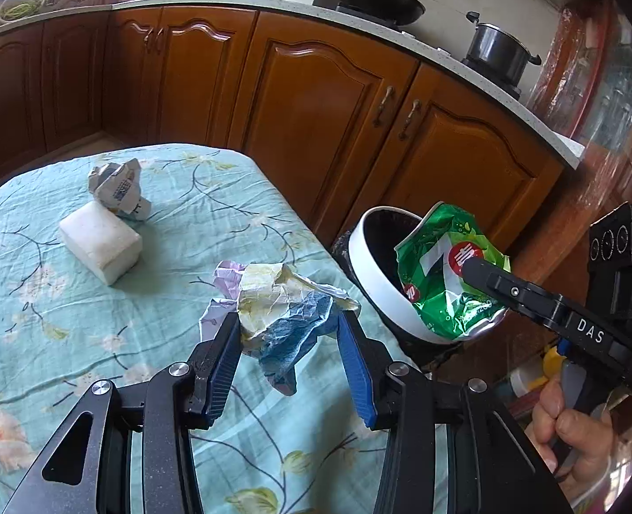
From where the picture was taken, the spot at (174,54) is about 26.1 inches away.
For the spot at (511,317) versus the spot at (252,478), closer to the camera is the spot at (252,478).
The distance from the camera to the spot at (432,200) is 26.0 inches.
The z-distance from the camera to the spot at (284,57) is 22.9 inches.
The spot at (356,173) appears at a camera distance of 27.7 inches.
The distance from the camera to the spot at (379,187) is 27.6 inches.
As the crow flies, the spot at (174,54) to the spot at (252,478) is 42.9 inches.
